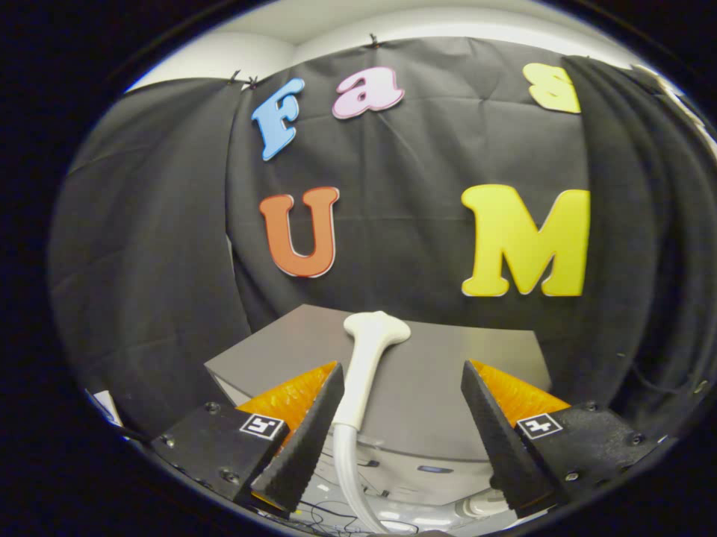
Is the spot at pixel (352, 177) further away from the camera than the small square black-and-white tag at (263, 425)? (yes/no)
Yes.

